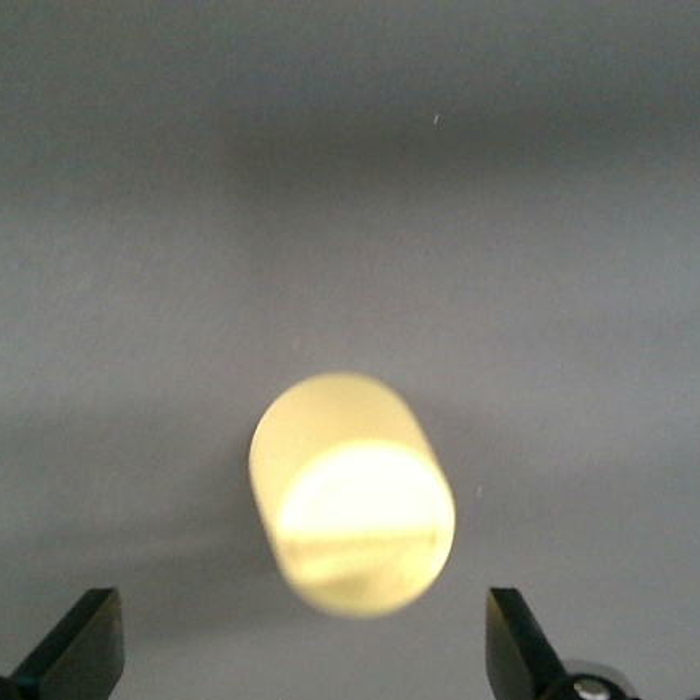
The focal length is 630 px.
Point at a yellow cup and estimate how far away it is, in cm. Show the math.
Pixel: (351, 492)
Endpoints: (265, 527), (436, 462)
Size in pixels = sqrt((436 - 265)^2 + (527 - 462)^2) = 183 px
Physical size ≈ 6.0 cm
Depth = focal length * physical size / size in pixels = 630 * 6.0 / 183 = 20.7 cm
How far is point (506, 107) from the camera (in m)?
0.26
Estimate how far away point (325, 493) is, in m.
0.20
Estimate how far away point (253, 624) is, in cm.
28.2
